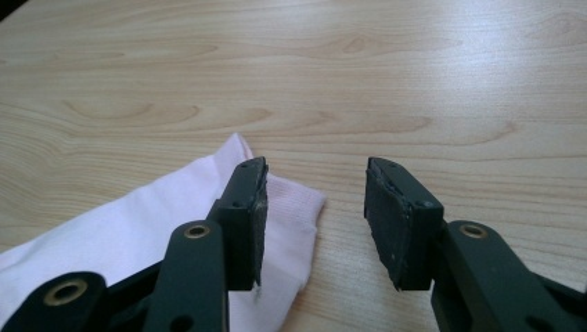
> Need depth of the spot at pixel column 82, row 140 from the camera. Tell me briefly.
Roughly 20.7 cm from the viewpoint.
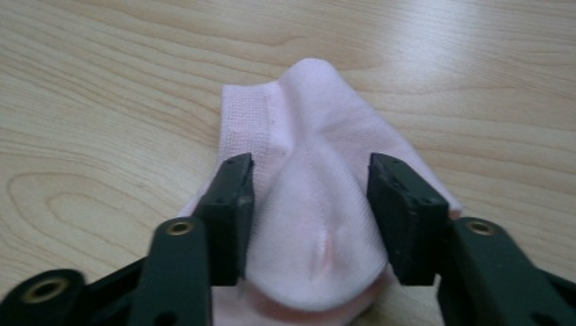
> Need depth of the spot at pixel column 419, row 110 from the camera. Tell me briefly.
Roughly 13.6 cm from the viewpoint.
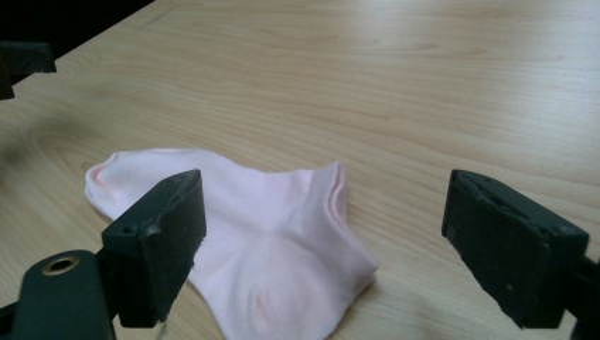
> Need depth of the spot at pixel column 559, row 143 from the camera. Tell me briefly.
Roughly 16.6 cm from the viewpoint.
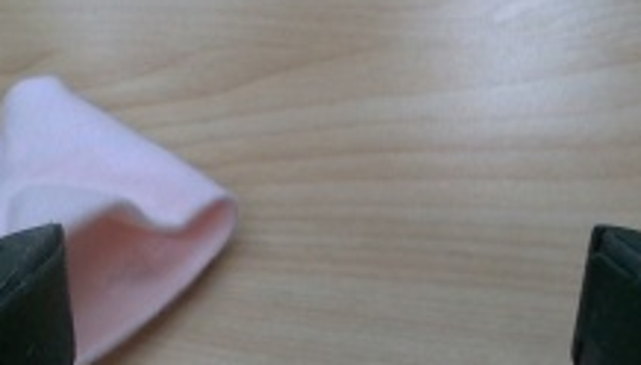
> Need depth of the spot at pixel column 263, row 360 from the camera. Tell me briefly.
Roughly 13.3 cm from the viewpoint.
